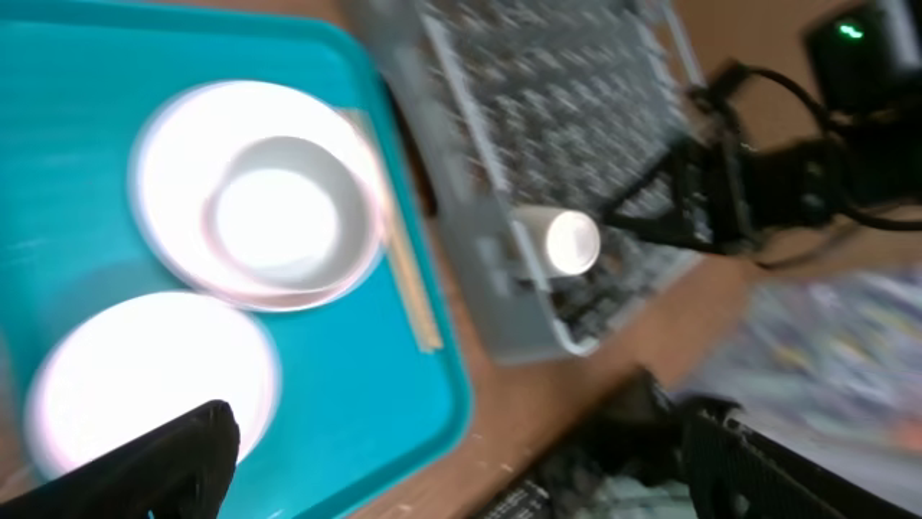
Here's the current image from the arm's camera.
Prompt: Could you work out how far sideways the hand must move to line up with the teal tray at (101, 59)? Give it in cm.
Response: left by 25.9 cm

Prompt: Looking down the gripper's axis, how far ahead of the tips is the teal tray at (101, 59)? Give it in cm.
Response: 28.9 cm

